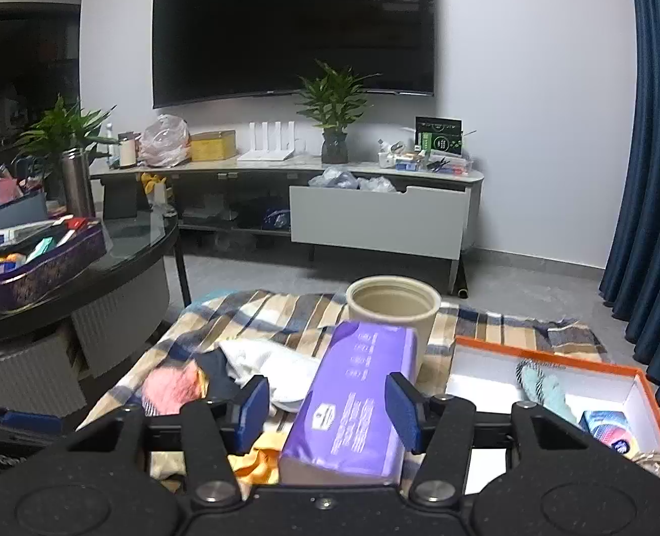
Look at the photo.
depth difference (point x=570, y=173 farther than point x=419, y=324): 1.03 meters
lens-to-point x=224, y=160 distance: 1.57 meters
camera depth of point x=539, y=1: 1.08 meters
est. distance point x=224, y=160 to point x=419, y=324: 1.46 meters
depth of point x=20, y=343: 0.40 meters
point x=252, y=266 distance from viewpoint: 1.56 meters
spatial distance point x=539, y=1 to point x=252, y=266: 1.72 meters
depth at point x=369, y=29: 1.30 meters
